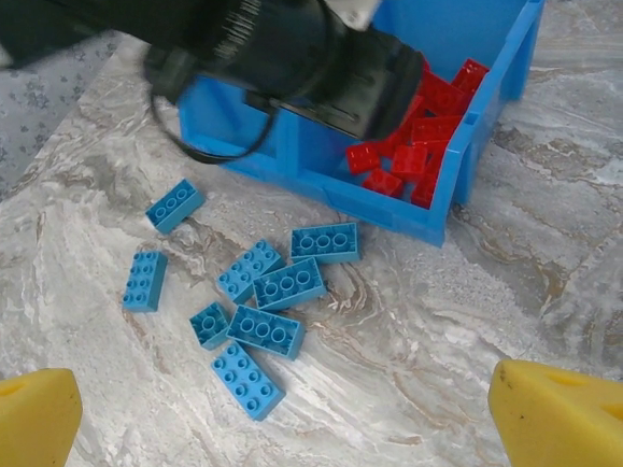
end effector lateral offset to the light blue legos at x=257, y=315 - 0.8 inches to the left.
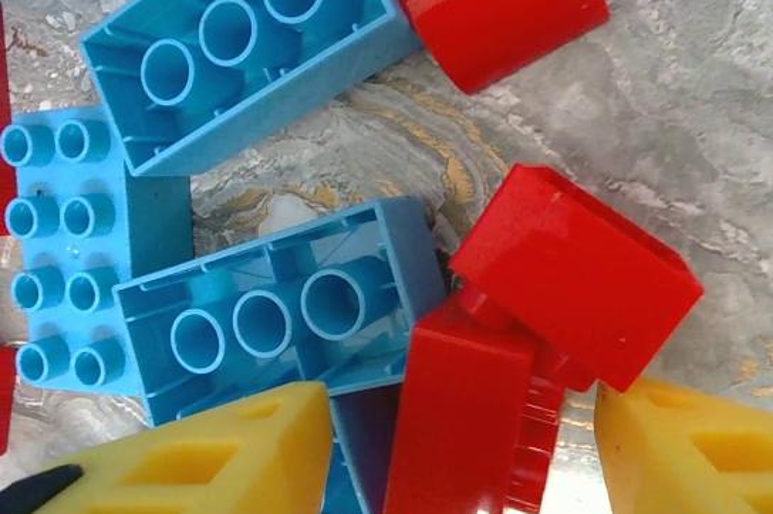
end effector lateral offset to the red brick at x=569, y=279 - 0.6 inches to the right.
